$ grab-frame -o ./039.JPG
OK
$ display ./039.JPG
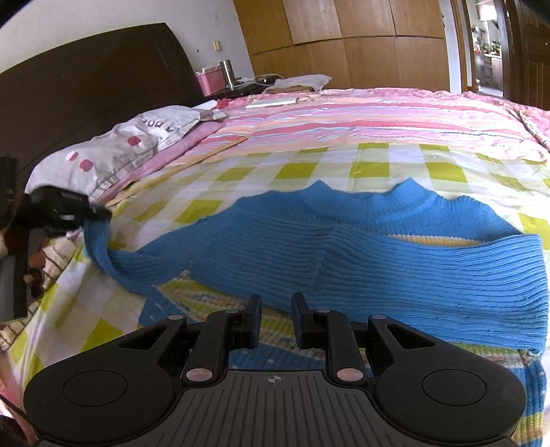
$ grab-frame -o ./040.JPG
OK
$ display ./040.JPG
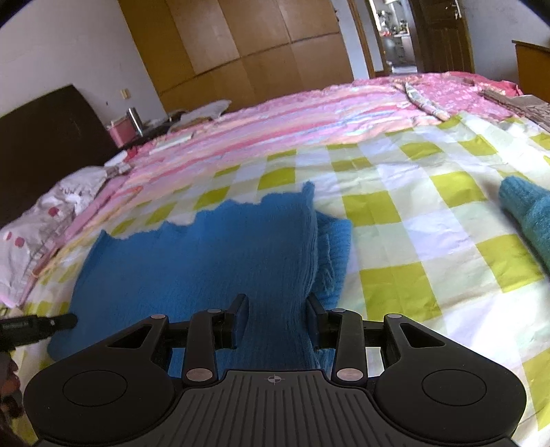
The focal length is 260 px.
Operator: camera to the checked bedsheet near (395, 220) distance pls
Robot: 23.4 centimeters
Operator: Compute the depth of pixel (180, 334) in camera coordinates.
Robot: 8.2 centimeters
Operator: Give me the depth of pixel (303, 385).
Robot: 5.4 centimeters
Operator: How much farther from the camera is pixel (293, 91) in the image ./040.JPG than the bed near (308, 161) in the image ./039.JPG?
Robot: 148.3 centimeters
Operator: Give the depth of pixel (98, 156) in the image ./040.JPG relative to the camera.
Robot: 113.9 centimeters
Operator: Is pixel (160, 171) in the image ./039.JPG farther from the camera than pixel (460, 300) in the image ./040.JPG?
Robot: Yep
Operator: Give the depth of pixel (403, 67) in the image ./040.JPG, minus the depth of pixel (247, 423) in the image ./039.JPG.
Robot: 352.3 centimeters
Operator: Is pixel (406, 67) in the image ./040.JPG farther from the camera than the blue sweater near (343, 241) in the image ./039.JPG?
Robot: Yep
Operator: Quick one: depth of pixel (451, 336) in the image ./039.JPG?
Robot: 13.3 centimeters
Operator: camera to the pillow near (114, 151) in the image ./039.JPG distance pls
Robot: 53.2 centimeters
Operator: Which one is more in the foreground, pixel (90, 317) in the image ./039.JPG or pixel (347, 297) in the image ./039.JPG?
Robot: Pixel (347, 297) in the image ./039.JPG
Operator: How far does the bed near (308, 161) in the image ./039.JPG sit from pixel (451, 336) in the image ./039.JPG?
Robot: 33.7 centimeters
